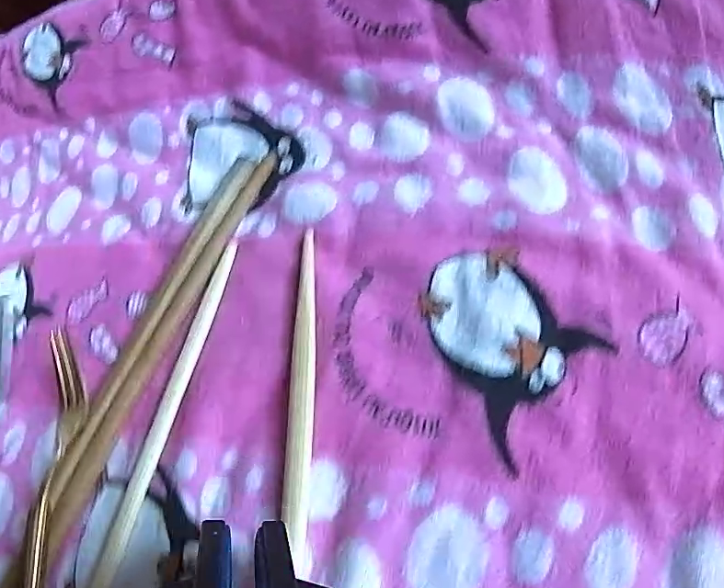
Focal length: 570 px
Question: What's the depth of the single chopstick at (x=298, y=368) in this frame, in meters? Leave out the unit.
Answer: 0.154

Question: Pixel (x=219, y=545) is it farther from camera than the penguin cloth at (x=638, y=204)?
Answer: no

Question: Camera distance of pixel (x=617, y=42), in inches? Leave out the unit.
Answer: 6.6

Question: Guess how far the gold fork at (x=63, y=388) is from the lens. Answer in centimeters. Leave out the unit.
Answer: 17.4

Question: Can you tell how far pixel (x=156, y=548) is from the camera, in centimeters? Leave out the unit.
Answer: 13.5

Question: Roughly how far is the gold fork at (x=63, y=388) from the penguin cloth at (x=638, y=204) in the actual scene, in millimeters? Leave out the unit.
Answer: 196

